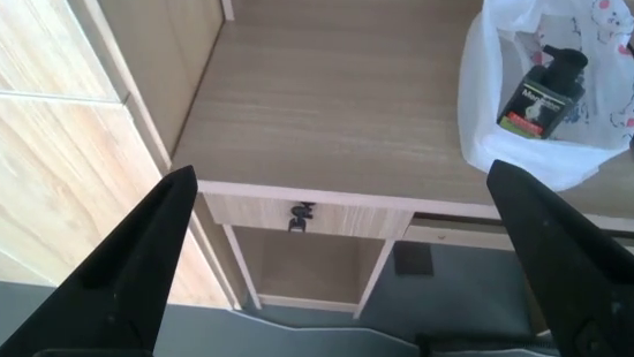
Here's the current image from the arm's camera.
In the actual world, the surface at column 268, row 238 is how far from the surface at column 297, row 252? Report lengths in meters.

0.090 m

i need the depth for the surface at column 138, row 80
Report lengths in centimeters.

37.3 cm

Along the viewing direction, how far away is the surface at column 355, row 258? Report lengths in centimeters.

100.5 cm

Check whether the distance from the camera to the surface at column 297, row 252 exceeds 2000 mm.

no

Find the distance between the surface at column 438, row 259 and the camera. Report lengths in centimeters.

114.8 cm

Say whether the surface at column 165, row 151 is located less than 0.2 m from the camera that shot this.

no

